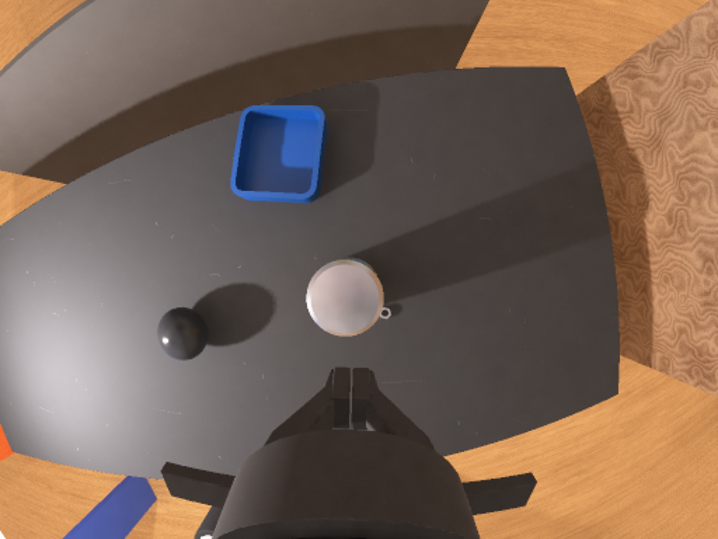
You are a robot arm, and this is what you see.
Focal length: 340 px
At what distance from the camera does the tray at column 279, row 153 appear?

approximately 0.392 meters

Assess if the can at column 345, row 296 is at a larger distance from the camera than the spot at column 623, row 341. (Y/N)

N

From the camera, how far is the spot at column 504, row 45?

approximately 1.019 meters

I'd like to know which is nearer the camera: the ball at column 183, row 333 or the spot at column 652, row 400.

the ball at column 183, row 333

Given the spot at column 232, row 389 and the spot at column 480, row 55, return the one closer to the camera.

the spot at column 232, row 389

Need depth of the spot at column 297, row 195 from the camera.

approximately 0.366 meters

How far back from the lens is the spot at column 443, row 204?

approximately 0.396 meters

